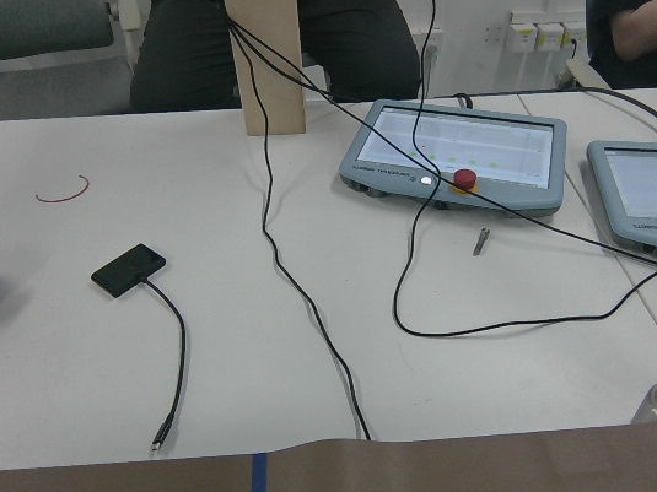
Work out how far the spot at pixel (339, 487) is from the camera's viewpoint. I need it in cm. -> Approximately 37.5 centimetres
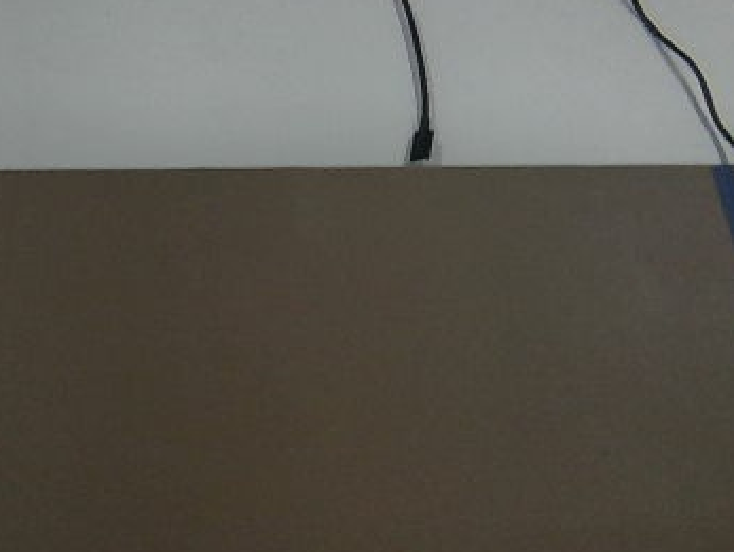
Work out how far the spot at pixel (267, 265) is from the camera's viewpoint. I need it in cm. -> Approximately 41.7 centimetres
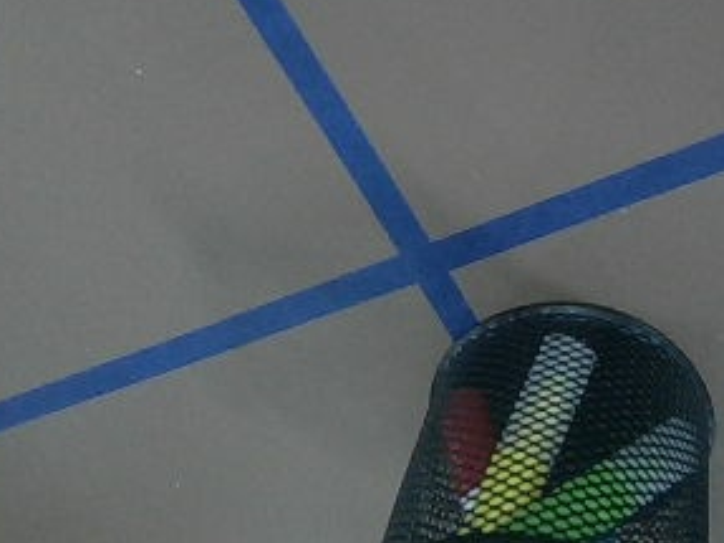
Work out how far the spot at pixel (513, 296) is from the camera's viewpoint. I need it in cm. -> Approximately 31.8 centimetres
